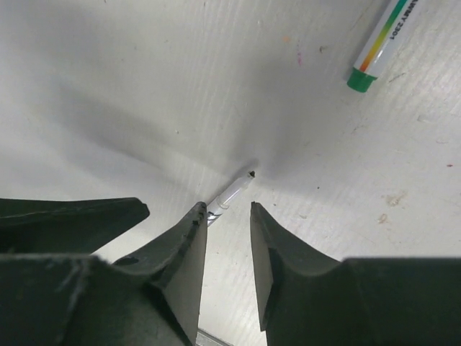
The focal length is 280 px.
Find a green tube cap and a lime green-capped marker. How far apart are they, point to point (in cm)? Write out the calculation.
Green tube cap: at (361, 81), depth ≈ 11.2 cm
Lime green-capped marker: at (392, 29), depth ≈ 10.0 cm
Difference across the image ≈ 1.6 cm
Depth difference = 11.2 - 10.0 = 1.2 cm
Distance = √(difference across the image² + depth difference²) = √(1.6² + 1.2²) = 2.0 cm
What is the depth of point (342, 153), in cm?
13.8
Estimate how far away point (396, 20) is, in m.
0.10
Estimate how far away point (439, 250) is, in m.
0.14
